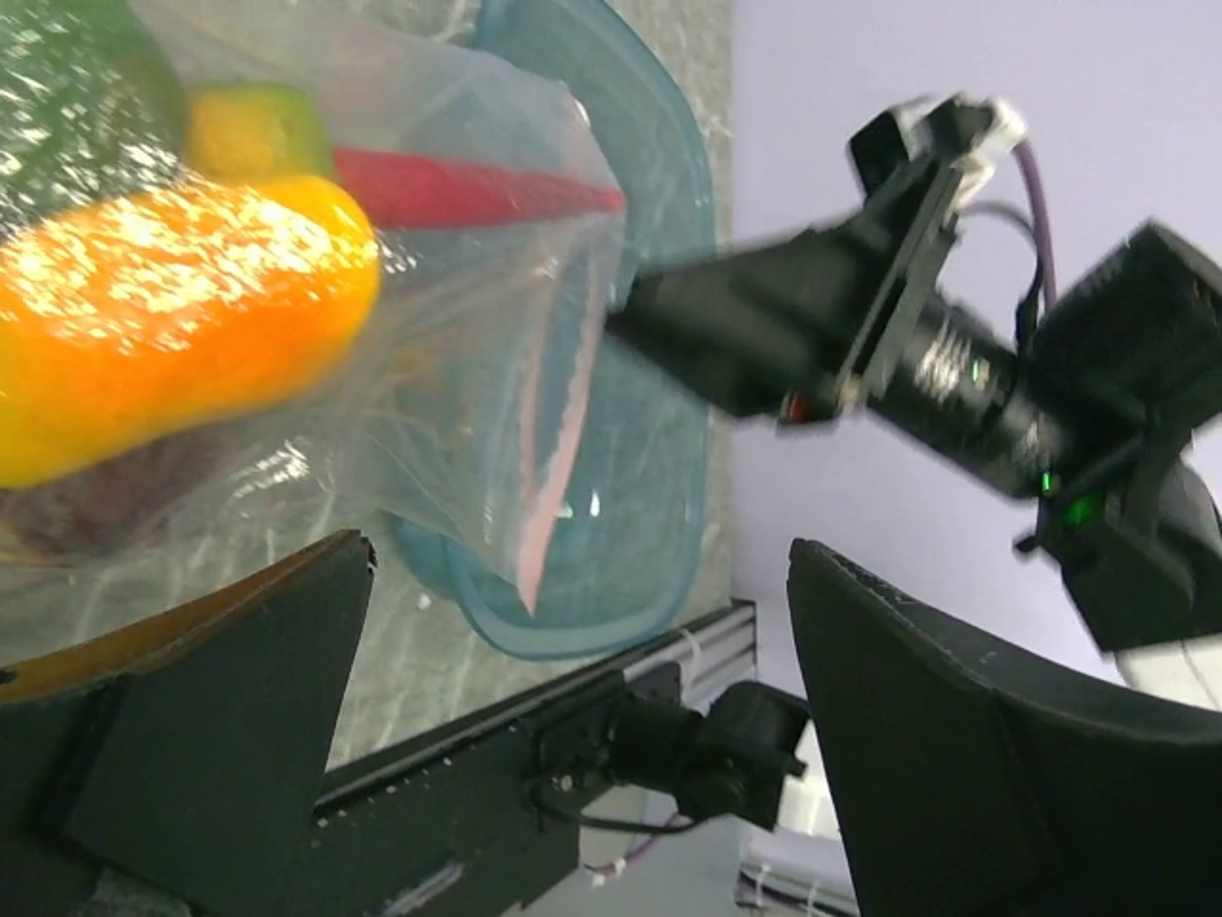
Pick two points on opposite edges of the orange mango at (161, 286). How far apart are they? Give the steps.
Physical size ~ 5.8 cm
Opposite edges: (129, 193), (208, 419)
Apparent size = sqrt((208 - 129)**2 + (419 - 193)**2) = 239 px
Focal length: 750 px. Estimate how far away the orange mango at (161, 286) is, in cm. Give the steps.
Depth = focal length * physical size / apparent size = 750 * 5.8 / 239 = 18.2 cm
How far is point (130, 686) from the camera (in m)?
0.07
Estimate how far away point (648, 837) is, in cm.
61.0
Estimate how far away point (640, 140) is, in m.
0.60
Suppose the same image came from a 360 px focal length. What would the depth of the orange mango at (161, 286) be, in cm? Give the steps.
Depth = focal length * physical size / apparent size = 360 * 5.8 / 239 = 8.7 cm
